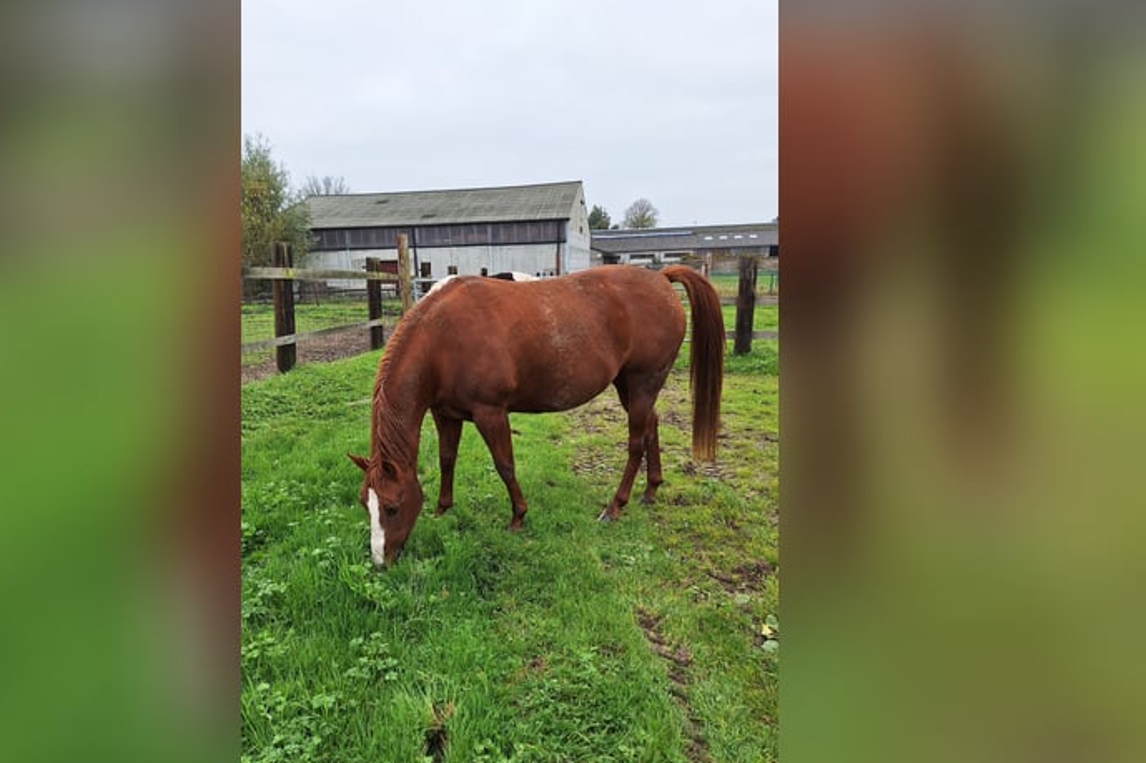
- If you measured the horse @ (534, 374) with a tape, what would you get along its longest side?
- I'd guess 2.35 meters.
